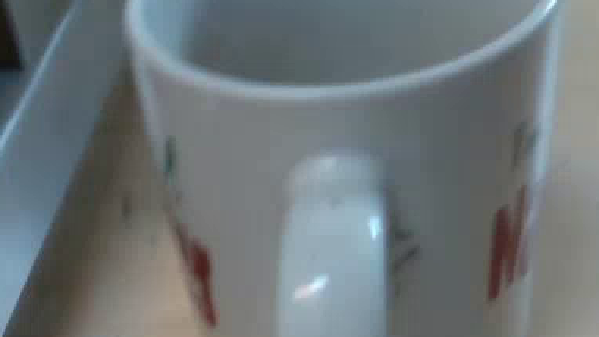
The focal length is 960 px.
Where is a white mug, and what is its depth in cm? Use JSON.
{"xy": [345, 69], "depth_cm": 22.3}
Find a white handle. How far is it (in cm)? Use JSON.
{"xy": [331, 284], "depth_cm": 14.2}
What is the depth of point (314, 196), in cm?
15.5
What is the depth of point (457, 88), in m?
0.155
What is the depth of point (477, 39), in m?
0.203
